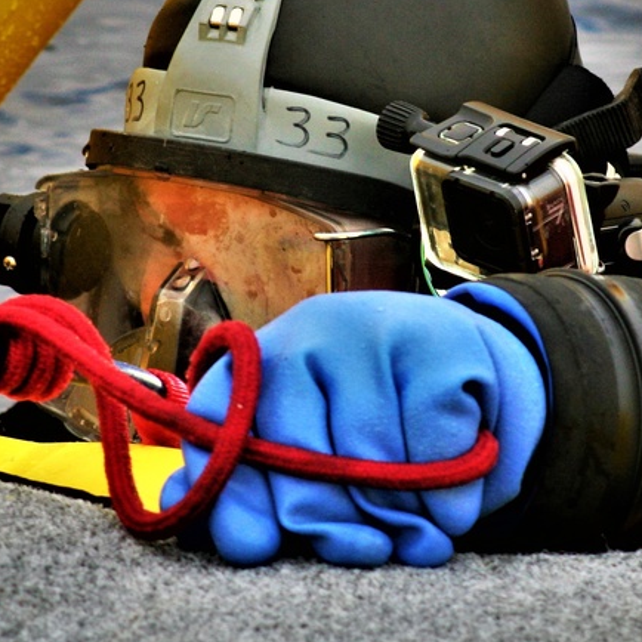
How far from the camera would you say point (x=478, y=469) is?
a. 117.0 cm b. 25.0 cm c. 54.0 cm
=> a. 117.0 cm
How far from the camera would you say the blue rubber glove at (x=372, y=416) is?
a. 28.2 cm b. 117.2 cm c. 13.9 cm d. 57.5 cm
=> b. 117.2 cm
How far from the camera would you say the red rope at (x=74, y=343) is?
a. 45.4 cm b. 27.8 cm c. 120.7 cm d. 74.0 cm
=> c. 120.7 cm
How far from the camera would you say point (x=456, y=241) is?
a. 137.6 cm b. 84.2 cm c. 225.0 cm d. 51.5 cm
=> a. 137.6 cm
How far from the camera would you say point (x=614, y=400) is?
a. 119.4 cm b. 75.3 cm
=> a. 119.4 cm
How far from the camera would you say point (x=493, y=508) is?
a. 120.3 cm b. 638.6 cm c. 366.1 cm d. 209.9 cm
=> a. 120.3 cm
